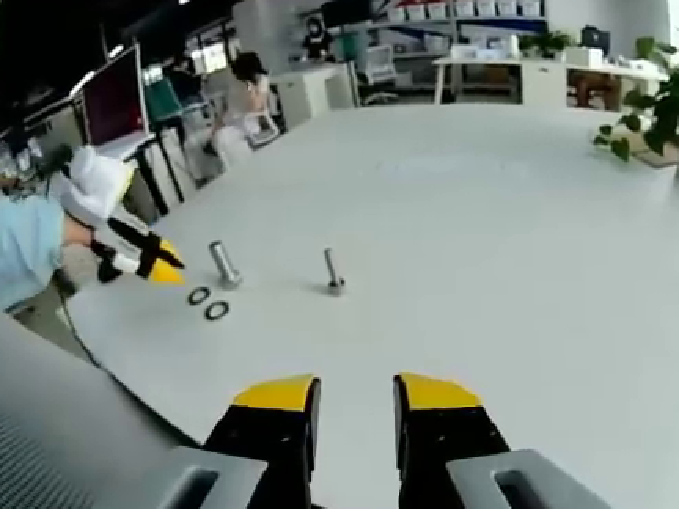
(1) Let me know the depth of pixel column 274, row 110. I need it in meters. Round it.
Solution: 3.70m.
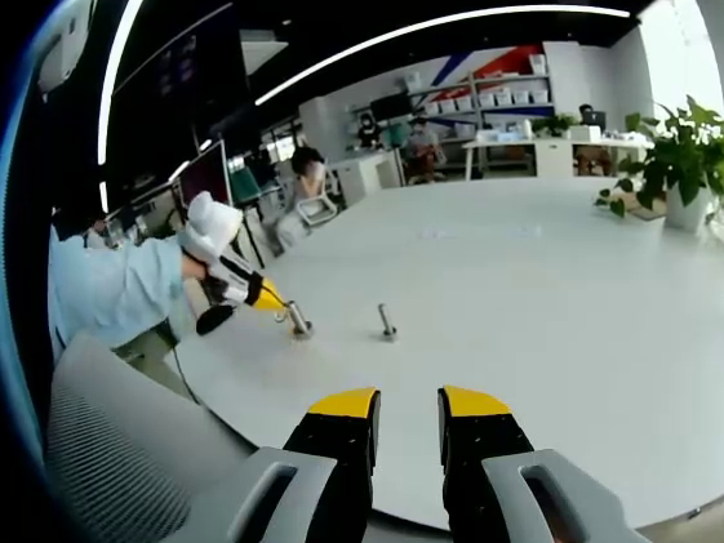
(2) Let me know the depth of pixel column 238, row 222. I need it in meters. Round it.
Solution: 0.33m.
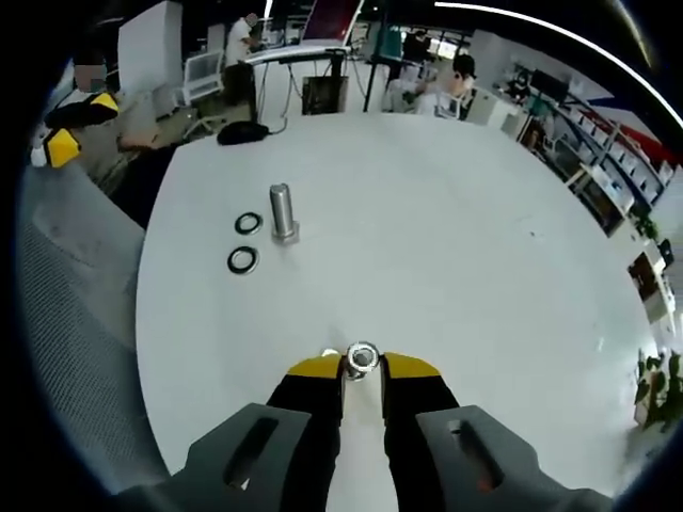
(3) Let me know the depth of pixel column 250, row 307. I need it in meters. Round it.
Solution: 0.19m.
